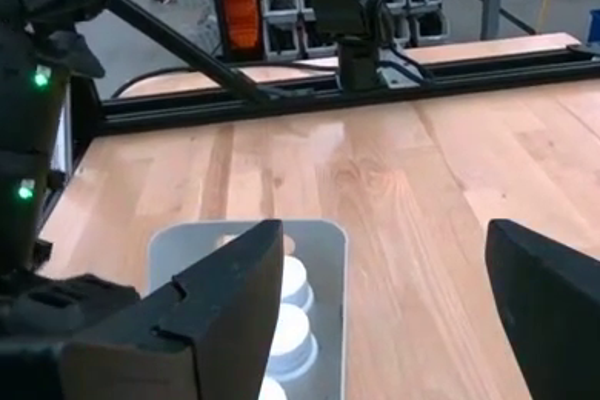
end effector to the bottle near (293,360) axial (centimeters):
11.8
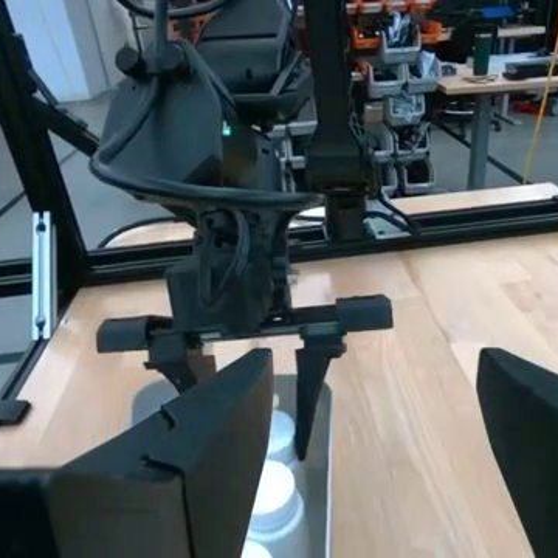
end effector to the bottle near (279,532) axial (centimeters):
11.0
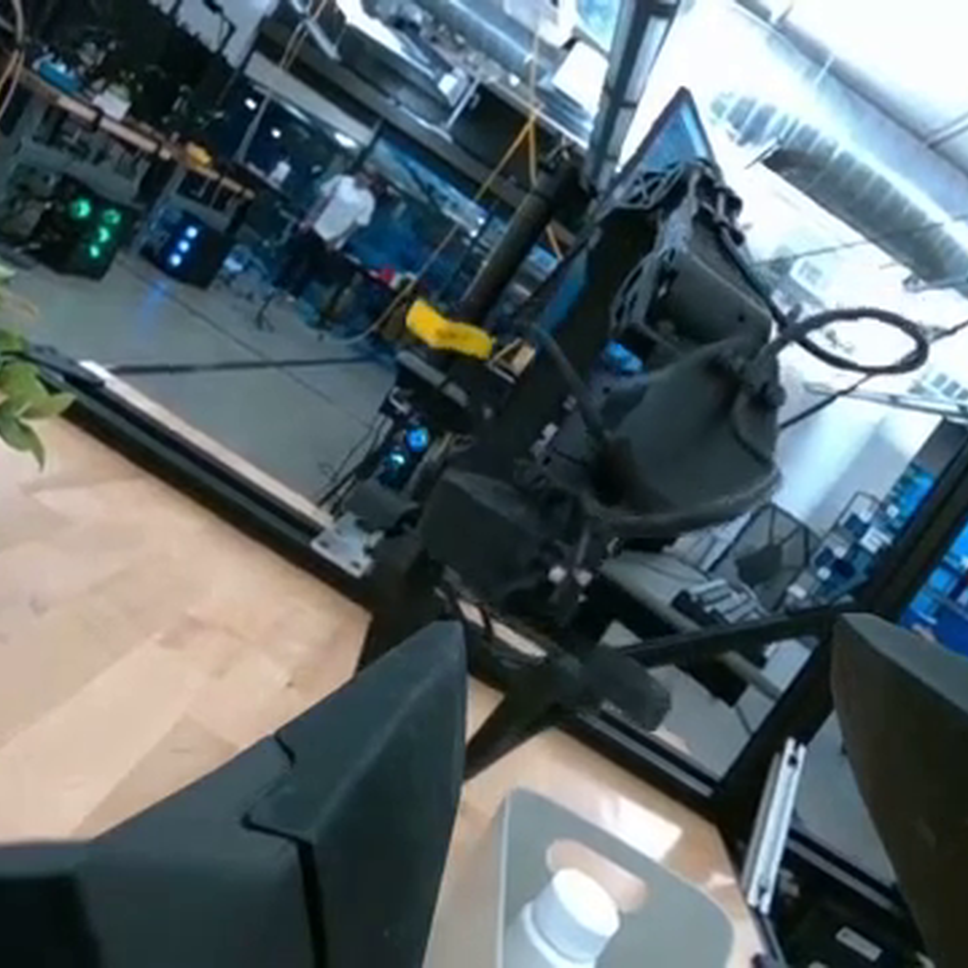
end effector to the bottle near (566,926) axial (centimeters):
18.7
